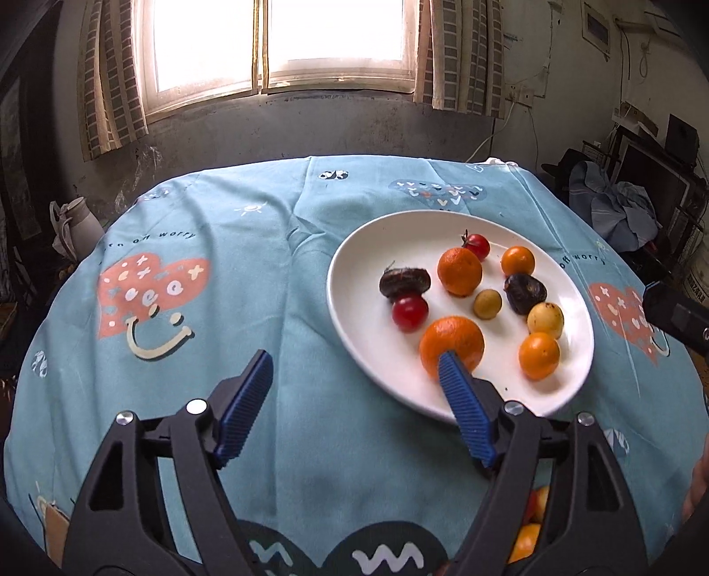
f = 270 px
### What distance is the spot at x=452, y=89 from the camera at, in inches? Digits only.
25.3

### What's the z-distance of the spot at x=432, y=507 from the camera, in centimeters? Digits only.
11.9

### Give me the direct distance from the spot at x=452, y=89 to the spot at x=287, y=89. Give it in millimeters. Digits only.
548

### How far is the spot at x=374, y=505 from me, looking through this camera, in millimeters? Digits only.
123

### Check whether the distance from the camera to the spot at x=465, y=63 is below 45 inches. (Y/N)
Y

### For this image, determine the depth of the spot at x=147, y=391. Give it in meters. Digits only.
0.156

